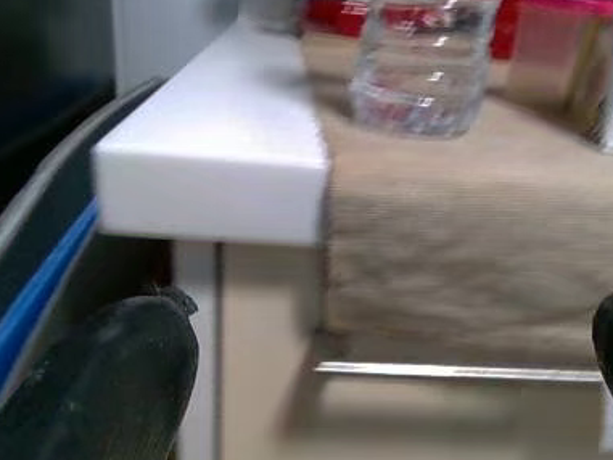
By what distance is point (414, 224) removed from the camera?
0.262m

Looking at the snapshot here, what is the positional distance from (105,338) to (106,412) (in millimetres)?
12

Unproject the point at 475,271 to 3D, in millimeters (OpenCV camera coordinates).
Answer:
(70, 17, 270)

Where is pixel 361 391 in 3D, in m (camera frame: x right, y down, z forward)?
(0.027, 0.080, 0.321)

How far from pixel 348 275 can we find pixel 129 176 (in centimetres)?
9.6

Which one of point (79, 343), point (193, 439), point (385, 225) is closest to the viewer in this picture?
point (79, 343)

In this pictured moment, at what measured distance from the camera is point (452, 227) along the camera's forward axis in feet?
0.864

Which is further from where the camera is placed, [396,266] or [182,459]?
[182,459]

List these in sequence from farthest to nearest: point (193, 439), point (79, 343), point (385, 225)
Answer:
point (193, 439) → point (385, 225) → point (79, 343)

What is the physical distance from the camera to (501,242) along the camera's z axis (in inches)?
10.45

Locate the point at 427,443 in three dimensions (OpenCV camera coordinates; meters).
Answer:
(0.063, 0.112, 0.337)

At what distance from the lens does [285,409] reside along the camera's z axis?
0.327m

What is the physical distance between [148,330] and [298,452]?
0.275m

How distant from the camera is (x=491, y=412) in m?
0.328

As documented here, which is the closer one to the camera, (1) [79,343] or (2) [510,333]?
(1) [79,343]

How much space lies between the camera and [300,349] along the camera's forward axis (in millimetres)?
308

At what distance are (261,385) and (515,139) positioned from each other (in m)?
0.171

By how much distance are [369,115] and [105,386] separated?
0.793 feet

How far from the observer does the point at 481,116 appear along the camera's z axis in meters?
0.346

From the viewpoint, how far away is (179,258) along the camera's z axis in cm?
28.7

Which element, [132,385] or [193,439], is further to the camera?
[193,439]

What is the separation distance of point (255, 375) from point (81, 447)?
0.258 metres

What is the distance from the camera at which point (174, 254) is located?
11.31 inches
